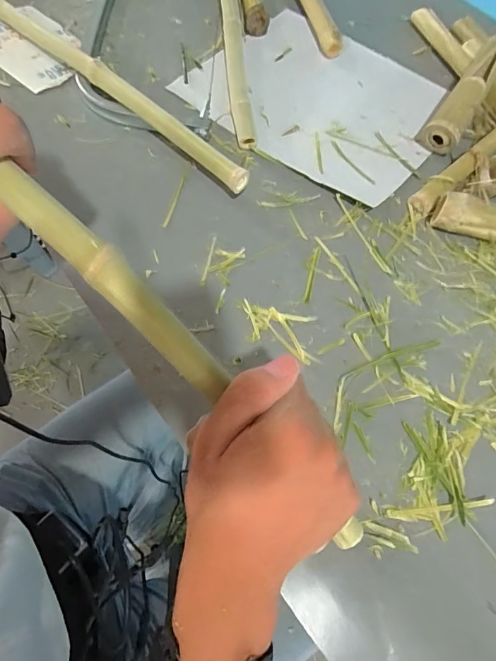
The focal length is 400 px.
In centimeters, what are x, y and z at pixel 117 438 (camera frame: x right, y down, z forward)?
(-19.7, 16.5, 57.5)

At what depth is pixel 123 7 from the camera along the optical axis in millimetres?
503

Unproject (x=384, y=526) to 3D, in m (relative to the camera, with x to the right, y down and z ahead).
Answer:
(0.092, 0.136, 0.270)

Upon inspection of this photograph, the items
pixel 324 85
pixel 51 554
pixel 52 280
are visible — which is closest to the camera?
pixel 51 554

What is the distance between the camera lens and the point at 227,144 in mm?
424

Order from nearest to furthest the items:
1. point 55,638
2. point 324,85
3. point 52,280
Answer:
point 55,638 → point 324,85 → point 52,280

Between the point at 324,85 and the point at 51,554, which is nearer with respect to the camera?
the point at 51,554

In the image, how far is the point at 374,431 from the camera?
0.993ft

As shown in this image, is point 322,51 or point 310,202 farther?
point 322,51

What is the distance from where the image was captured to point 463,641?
24.2cm

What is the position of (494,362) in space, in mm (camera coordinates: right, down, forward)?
(203, 30, 341)

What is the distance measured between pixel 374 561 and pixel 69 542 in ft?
0.940

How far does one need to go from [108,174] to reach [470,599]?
45.4 centimetres

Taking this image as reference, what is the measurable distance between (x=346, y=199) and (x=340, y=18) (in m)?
0.320

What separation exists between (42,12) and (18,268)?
899mm

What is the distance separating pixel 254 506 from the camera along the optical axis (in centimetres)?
19.2

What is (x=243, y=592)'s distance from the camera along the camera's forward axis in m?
0.192

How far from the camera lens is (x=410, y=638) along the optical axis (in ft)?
0.792

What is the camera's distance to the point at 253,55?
0.506 metres

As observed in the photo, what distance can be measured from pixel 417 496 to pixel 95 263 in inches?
10.33

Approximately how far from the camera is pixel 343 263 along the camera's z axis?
37.2 centimetres

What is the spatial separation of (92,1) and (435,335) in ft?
1.865
